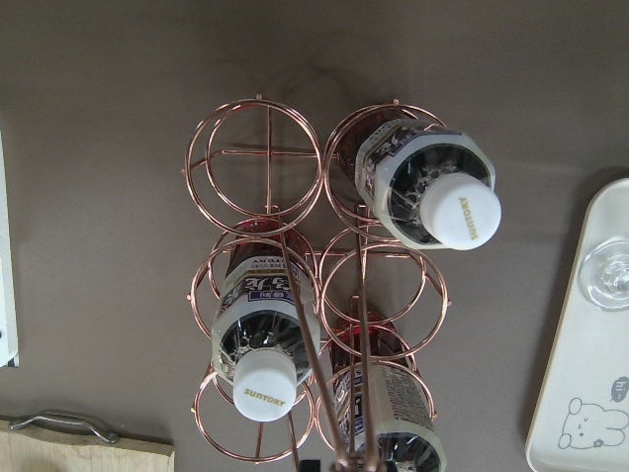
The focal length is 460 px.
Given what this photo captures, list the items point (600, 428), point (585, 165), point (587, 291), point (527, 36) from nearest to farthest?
point (527, 36) → point (585, 165) → point (587, 291) → point (600, 428)

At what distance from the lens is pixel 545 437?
464mm

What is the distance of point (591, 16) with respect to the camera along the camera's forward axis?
36.3 centimetres

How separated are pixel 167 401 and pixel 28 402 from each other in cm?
15.4

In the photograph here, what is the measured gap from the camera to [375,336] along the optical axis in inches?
16.05

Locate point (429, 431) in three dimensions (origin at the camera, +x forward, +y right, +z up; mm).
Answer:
(289, 73, -124)

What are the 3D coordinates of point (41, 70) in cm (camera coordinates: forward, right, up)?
(39.7, -23.6, 14.3)

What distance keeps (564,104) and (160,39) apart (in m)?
0.34

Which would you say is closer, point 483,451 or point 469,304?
point 469,304

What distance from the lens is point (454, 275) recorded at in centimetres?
42.6

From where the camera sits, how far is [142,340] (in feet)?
1.51

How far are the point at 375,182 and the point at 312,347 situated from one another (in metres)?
0.10

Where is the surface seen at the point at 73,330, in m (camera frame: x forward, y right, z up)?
(0.463, -0.243, -0.095)

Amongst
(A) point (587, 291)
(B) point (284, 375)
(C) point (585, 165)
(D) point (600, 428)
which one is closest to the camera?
(B) point (284, 375)

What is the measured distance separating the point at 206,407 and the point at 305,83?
0.34m

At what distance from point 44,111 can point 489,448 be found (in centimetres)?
53.7

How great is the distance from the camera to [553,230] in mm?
410

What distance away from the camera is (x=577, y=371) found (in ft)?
1.45

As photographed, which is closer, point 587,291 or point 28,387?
point 587,291

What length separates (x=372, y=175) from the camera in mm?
266

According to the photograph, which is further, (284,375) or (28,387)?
(28,387)

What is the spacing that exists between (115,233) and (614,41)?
45.9cm

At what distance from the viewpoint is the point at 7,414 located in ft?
1.63
